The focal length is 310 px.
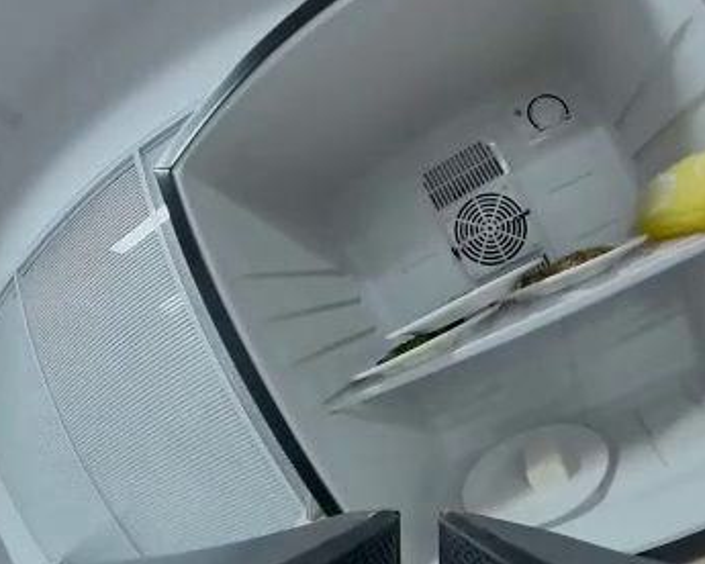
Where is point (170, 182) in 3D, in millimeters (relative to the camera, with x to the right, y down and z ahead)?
(-156, -89, 263)

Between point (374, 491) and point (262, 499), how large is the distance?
4.302 ft

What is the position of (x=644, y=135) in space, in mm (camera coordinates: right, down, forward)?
(250, -154, 205)

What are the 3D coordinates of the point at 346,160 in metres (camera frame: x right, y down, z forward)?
(-0.009, -0.135, 0.351)

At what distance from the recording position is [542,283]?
192 millimetres

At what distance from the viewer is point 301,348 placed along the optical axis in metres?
0.262

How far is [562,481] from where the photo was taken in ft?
0.618

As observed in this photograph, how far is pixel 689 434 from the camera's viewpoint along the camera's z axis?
5.72 inches

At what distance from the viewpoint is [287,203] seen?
1.155ft

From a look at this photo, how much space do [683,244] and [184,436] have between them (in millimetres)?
1671

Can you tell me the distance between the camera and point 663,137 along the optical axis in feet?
0.593

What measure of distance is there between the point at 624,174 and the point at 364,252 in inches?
12.34

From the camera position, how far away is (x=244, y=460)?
1217 mm

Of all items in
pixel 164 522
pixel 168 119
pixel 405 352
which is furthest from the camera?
pixel 168 119

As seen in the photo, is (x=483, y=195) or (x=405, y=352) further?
(x=483, y=195)

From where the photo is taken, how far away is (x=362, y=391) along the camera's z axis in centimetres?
23.4

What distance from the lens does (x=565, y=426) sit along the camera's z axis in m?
0.264

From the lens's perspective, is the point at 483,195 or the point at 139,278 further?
the point at 139,278

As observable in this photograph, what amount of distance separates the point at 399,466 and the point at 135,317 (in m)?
1.568

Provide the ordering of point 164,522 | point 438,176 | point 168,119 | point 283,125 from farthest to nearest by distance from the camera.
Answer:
point 168,119
point 164,522
point 438,176
point 283,125

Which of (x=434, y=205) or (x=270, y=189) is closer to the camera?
(x=270, y=189)

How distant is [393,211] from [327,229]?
0.271 feet

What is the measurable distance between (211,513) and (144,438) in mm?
491
